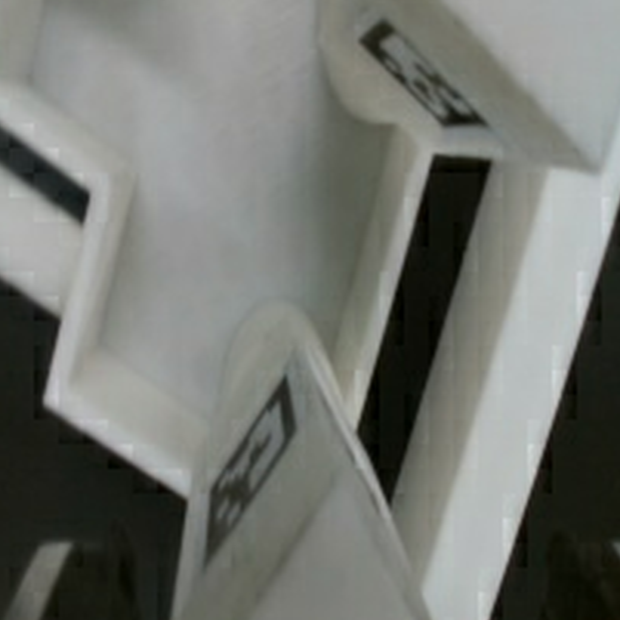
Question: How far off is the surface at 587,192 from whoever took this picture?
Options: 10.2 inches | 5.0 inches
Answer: 5.0 inches

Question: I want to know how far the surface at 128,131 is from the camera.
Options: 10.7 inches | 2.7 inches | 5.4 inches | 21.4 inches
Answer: 5.4 inches

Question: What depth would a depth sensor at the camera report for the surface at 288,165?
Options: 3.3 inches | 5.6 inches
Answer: 5.6 inches

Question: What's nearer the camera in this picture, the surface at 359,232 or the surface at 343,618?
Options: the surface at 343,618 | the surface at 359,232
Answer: the surface at 343,618

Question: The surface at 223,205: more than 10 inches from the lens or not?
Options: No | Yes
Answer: No

